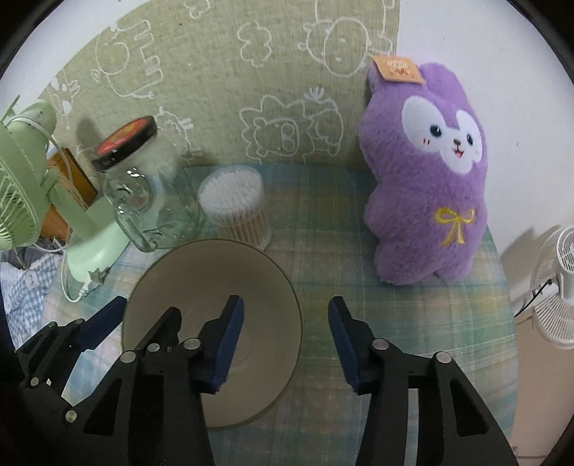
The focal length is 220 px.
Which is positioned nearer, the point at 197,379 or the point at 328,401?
the point at 197,379

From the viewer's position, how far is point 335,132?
0.237m

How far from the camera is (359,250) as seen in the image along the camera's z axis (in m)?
0.215

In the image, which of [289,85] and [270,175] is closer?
[289,85]

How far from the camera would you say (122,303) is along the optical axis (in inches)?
5.25

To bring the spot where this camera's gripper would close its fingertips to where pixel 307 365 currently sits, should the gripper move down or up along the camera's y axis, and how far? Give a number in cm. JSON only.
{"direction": "down", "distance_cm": 6.1}

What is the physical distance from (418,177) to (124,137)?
0.239 meters

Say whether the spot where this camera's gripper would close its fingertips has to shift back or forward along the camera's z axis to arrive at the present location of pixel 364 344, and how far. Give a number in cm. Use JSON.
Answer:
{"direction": "back", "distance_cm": 5.1}

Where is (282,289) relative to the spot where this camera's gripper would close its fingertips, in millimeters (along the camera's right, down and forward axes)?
(-3, -10, 0)

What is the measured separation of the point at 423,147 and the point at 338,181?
0.139 meters

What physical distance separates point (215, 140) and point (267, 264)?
0.701ft

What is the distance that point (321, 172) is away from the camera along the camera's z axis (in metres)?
0.274

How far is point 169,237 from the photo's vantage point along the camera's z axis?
21.6 centimetres

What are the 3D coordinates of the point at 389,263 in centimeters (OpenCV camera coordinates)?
(9.2, 1.6, 17.9)

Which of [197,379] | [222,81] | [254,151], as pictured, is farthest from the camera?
[254,151]

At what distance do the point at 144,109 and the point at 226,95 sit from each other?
12.5 cm

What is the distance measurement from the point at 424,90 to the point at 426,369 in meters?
0.198

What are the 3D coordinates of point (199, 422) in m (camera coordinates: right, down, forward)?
(-0.024, 0.050, 0.044)

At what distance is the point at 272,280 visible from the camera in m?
0.135

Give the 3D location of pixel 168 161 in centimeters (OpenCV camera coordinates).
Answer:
(-11.0, -7.9, 17.6)

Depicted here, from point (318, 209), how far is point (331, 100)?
12.8cm

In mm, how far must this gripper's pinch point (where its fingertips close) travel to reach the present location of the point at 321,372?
77

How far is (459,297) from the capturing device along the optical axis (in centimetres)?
17.3

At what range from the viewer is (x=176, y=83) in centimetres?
18.9

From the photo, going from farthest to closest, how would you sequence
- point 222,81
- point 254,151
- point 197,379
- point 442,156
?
1. point 254,151
2. point 222,81
3. point 442,156
4. point 197,379

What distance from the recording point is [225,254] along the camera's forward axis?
0.149m

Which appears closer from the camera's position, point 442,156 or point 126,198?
point 442,156
